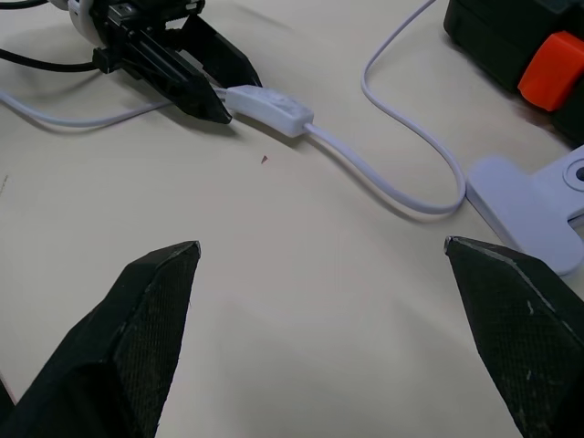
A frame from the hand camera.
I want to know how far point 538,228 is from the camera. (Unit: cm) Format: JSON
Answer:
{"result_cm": 18.0}
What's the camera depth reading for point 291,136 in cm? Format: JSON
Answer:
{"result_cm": 22.2}
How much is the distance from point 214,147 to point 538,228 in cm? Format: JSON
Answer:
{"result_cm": 18.7}
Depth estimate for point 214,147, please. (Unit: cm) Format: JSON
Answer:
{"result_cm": 22.9}
